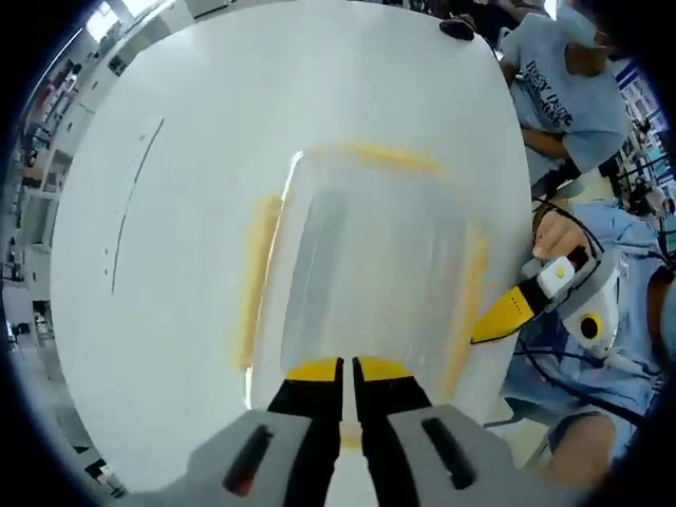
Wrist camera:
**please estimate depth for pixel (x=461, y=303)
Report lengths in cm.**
20.0

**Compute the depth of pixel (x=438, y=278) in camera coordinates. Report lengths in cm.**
20.2

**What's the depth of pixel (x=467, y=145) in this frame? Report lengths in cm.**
21.6

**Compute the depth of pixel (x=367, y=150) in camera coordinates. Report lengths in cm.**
21.4

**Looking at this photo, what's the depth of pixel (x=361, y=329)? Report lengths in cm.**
19.7

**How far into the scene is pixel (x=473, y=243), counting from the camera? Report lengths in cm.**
20.5

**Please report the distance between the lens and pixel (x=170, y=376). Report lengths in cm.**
18.8

